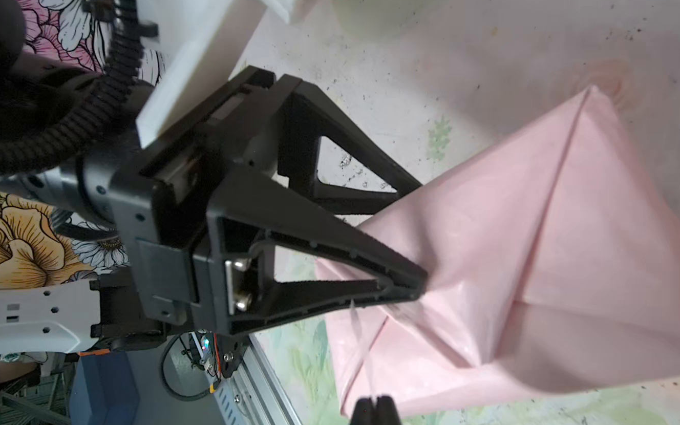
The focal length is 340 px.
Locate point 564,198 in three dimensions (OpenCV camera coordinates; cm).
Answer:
(6.8, -0.4, 9.7)

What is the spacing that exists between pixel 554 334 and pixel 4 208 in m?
0.788

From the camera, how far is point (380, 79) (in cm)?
33.0

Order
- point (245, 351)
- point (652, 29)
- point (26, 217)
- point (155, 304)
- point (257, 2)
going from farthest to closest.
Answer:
1. point (26, 217)
2. point (245, 351)
3. point (652, 29)
4. point (155, 304)
5. point (257, 2)

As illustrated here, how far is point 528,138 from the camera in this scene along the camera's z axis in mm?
108

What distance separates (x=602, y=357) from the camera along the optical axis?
85 mm

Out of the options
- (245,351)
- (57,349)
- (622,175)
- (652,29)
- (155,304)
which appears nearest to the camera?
(622,175)

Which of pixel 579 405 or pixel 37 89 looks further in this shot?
pixel 579 405

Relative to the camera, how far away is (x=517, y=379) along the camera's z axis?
9.9 cm

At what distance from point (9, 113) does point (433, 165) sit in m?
0.242

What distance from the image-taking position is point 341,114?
166 millimetres

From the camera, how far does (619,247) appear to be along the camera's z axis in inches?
3.36

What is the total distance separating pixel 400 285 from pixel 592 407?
0.164 metres

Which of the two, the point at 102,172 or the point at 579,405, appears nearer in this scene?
the point at 102,172

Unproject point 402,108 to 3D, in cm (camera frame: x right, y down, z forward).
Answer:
(5.8, -8.7, 30.8)

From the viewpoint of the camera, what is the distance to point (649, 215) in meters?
0.083

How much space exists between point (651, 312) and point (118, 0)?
0.567 ft

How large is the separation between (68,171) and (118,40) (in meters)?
0.048

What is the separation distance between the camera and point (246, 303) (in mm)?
130

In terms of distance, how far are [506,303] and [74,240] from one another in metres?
0.800

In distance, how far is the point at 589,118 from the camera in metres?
0.097

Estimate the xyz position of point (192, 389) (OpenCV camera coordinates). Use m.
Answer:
(-0.220, 0.254, 0.546)

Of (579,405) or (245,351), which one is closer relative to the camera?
(579,405)
